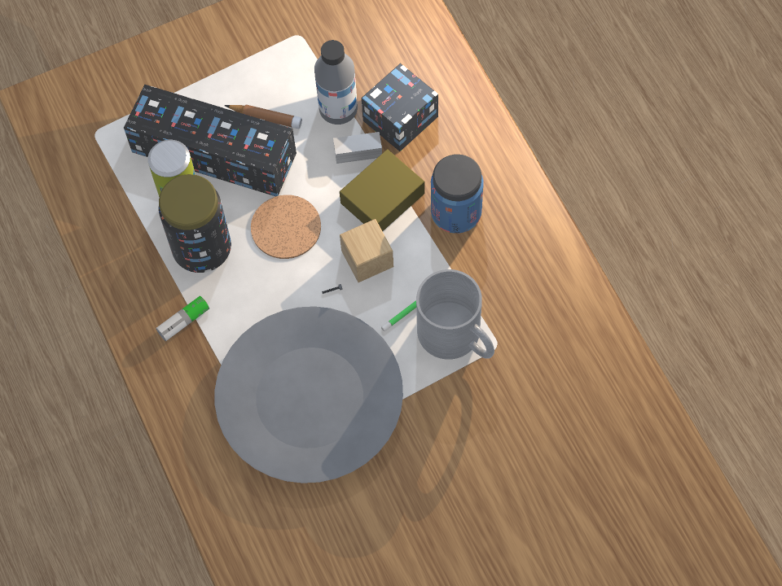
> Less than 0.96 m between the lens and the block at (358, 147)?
Nope.
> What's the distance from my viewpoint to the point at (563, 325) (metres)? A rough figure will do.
2.1
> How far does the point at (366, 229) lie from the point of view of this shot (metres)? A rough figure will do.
2.1
